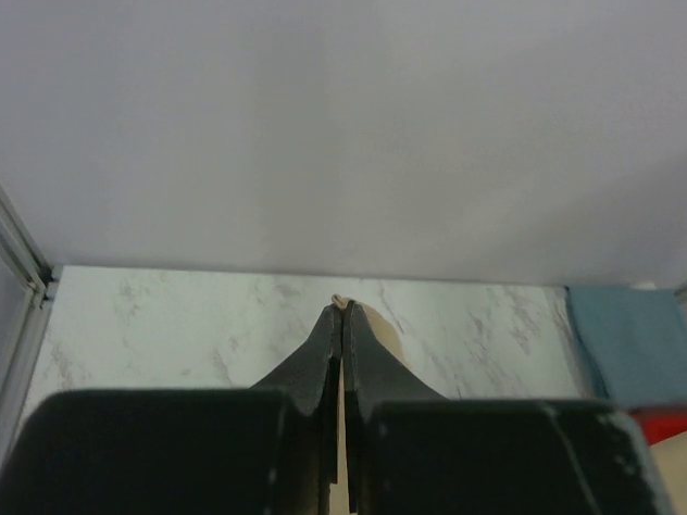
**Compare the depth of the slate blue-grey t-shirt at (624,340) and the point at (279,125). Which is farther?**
the slate blue-grey t-shirt at (624,340)

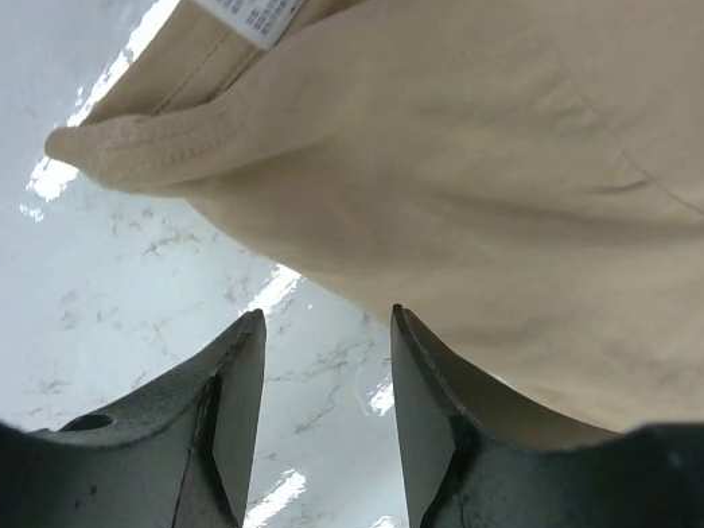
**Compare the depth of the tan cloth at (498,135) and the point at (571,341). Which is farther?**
the point at (571,341)

